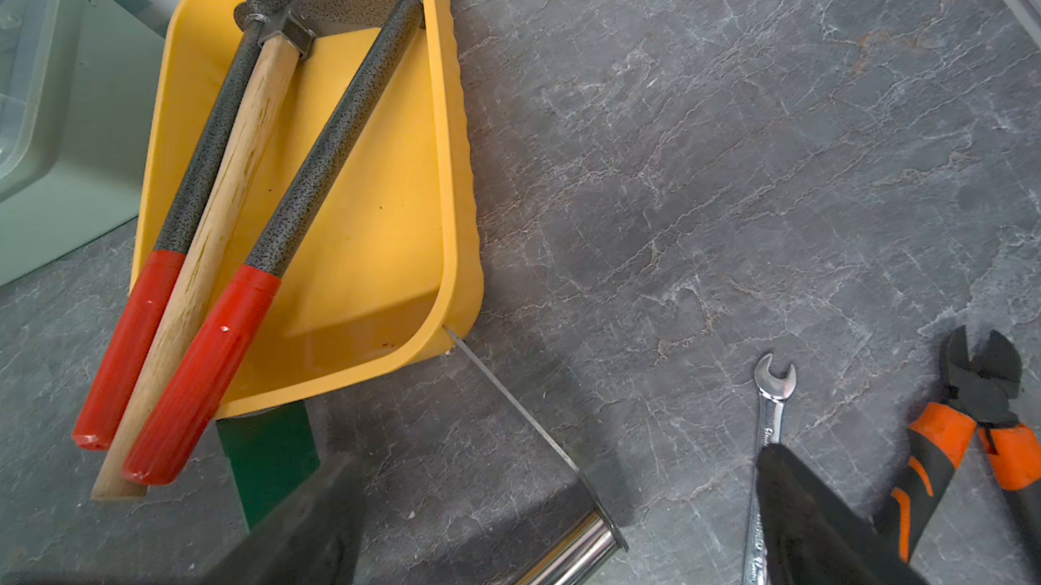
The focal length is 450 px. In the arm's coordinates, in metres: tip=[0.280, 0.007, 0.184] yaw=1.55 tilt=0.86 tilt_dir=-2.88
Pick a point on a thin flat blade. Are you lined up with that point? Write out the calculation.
Thin flat blade: pixel (494, 379)
Where the gripper would land if it went straight down: (652, 442)
Error right in the picture ≈ -0.099 m
Error up in the picture ≈ 0.032 m
Picture right, in the arm's axes = (cos(yaw), sin(yaw)) = (cos(1.55), sin(1.55)) = (0.021, 1.000)
Picture up, in the arm's axes = (-sin(yaw), cos(yaw)) = (-1.000, 0.021)
Move = error right × picture right + error up × picture up = -0.099 × (0.021, 1.000) + 0.032 × (-1.000, 0.021) = (-0.034, -0.098) m
Goal = tip + move = (0.280, 0.007) + (-0.034, -0.098) = (0.246, -0.091) m
Length of the move = √((-0.034)² + (-0.098)²) = 0.104 m
Lined up (within 0.02 m)? 0.104 ≥ 0.02, so no
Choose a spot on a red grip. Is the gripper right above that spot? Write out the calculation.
Red grip: pixel (199, 393)
Where the gripper would land if it went straight down: (652, 442)
Error right in the picture ≈ -0.228 m
Error up in the picture ≈ 0.021 m
Picture right, in the arm's axes = (cos(yaw), sin(yaw)) = (cos(1.55), sin(1.55)) = (0.021, 1.000)
Picture up, in the arm's axes = (-sin(yaw), cos(yaw)) = (-1.000, 0.021)
Move = error right × picture right + error up × picture up = -0.228 × (0.021, 1.000) + 0.021 × (-1.000, 0.021) = (-0.026, -0.228) m
Goal = tip + move = (0.280, 0.007) + (-0.026, -0.228) = (0.254, -0.221) m
Length of the move = √((-0.026)² + (-0.228)²) = 0.229 m
Lined up (within 0.02 m)? 0.229 ≥ 0.02, so no
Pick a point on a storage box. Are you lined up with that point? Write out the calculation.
Storage box: pixel (375, 236)
Where the gripper would land if it went straight down: (652, 442)
Error right in the picture ≈ -0.199 m
Error up in the picture ≈ 0.130 m
Picture right, in the arm's axes = (cos(yaw), sin(yaw)) = (cos(1.55), sin(1.55)) = (0.021, 1.000)
Picture up, in the arm's axes = (-sin(yaw), cos(yaw)) = (-1.000, 0.021)
Move = error right × picture right + error up × picture up = -0.199 × (0.021, 1.000) + 0.130 × (-1.000, 0.021) = (-0.134, -0.196) m
Goal = tip + move = (0.280, 0.007) + (-0.134, -0.196) = (0.146, -0.189) m
Length of the move = √((-0.134)² + (-0.196)²) = 0.237 m
Lined up (within 0.02 m)? 0.237 ≥ 0.02, so no
